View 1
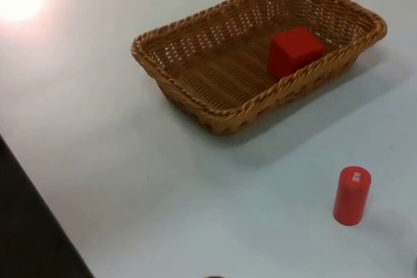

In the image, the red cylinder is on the right.
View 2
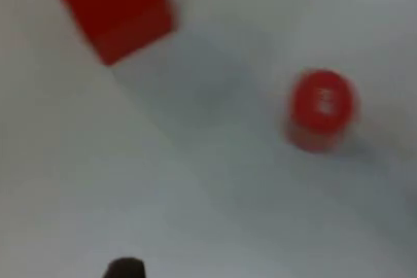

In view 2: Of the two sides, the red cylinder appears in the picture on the right.
